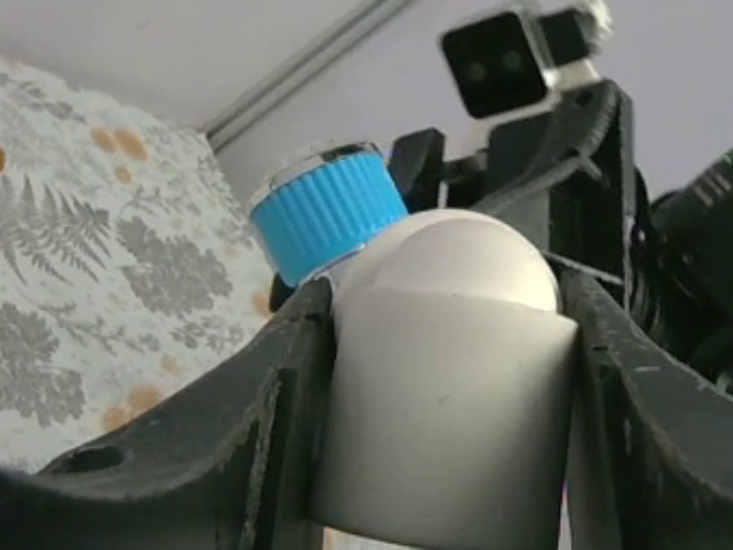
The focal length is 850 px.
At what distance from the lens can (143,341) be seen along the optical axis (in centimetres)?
68.9

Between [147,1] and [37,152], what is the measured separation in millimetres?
180

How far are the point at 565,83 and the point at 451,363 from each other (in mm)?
247

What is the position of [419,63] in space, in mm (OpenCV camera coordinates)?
(60, -239, 940)

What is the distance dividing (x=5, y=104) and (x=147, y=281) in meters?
0.184

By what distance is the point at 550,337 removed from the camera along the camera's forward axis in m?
0.120

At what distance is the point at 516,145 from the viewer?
0.318m

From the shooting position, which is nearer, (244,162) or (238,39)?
(238,39)

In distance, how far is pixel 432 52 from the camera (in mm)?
934

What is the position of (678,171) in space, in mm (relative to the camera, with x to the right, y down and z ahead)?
(314, -103, 817)

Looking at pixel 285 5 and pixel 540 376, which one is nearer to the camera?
pixel 540 376

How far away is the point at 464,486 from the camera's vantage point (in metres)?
0.116

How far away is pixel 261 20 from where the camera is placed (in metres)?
0.891

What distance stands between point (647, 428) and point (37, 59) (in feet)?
2.633

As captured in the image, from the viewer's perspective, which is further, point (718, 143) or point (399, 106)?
point (399, 106)

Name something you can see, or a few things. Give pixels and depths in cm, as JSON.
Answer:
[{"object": "short white cylindrical plastic fitting", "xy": [443, 417], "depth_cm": 11.6}]

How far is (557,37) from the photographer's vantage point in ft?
1.102

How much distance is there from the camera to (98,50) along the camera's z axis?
2.673 ft
